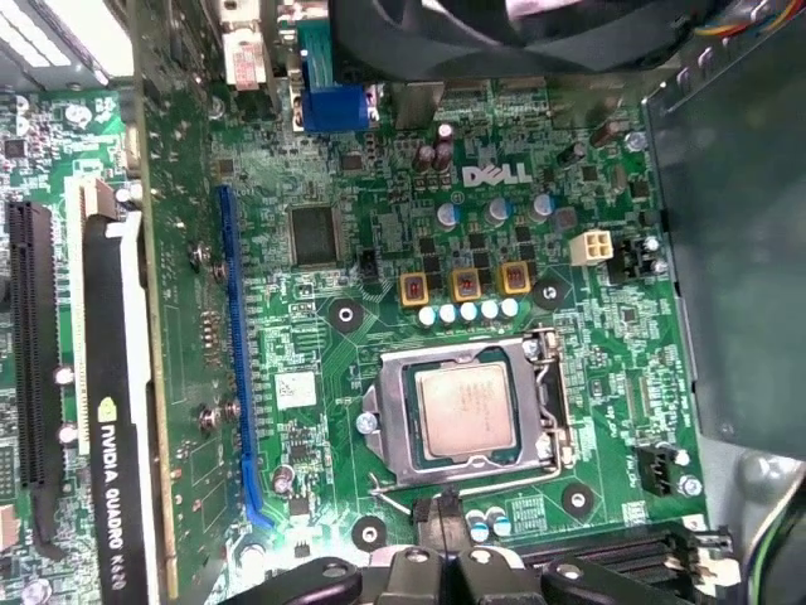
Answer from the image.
Q: Could you estimate how far the cpu near <467, 414> is from the camera?
A: 171 mm
Q: Quick check: the cpu near <467, 414> wider than 10 mm? Write 1 for yes and 0 for no.
A: 1
Q: Farther one, the green motherboard near <378, 265> or the graphics card near <113, 416>?
A: The green motherboard
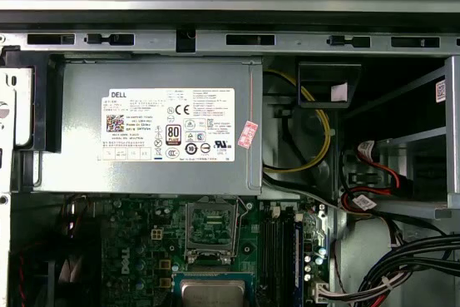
Q: Could you estimate how far the green motherboard near <137, 255> is from the camera?
A: 330 mm
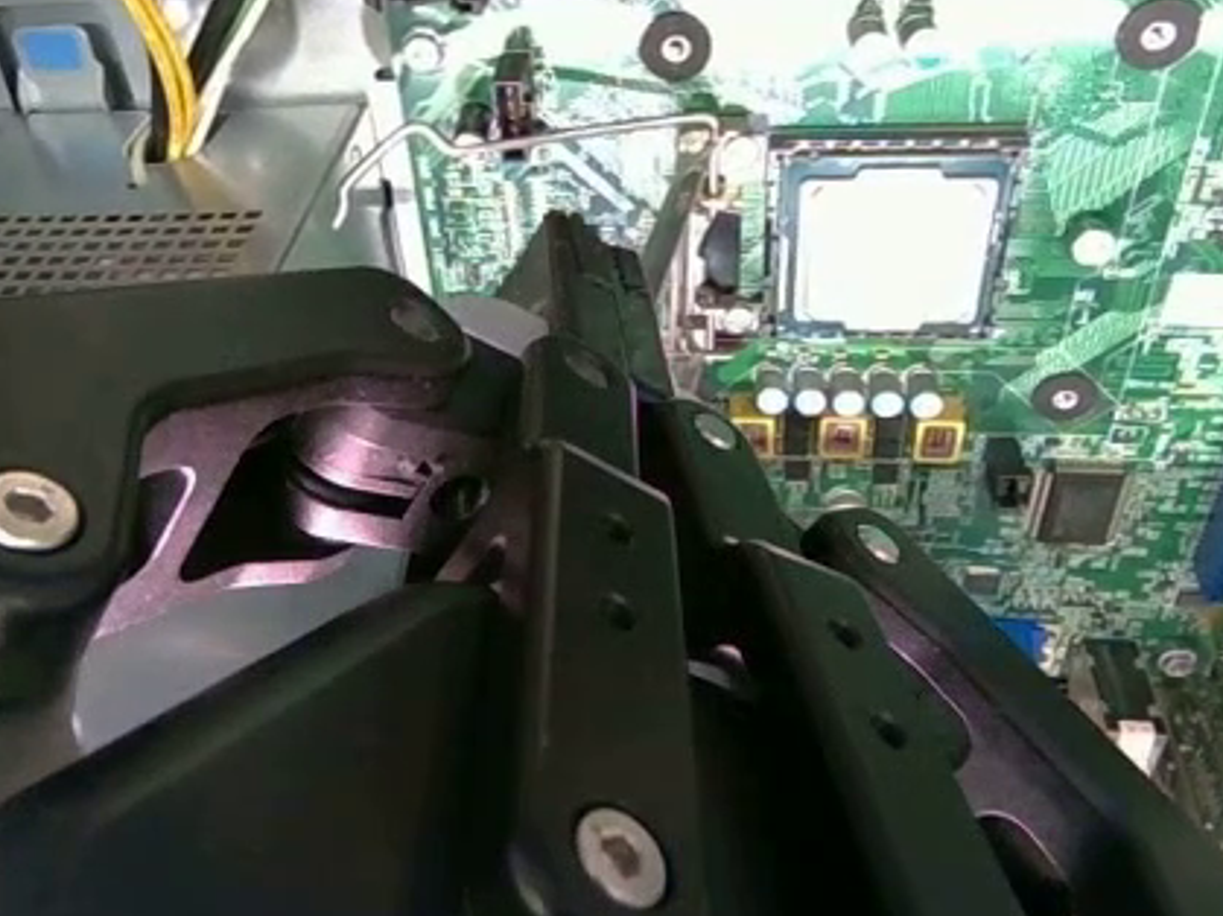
Q: Could you estimate how far the cpu near <891, 243> is from the camera?
A: 204 mm
